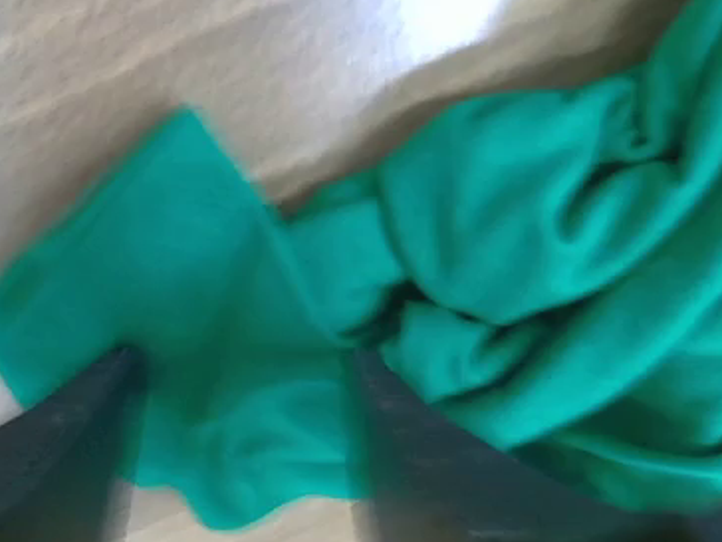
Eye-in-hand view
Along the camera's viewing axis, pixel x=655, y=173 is 14.9 cm out.
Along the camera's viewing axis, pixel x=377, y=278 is 15.5 cm out.
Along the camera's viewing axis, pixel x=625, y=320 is 15.2 cm out.
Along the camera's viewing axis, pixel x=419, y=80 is 15.5 cm out.
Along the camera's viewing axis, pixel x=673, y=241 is 15.1 cm out.
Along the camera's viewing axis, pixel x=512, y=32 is 15.6 cm out.
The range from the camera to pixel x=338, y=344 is 15.3 cm.
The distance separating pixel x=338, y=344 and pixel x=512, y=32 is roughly 7.0 cm.
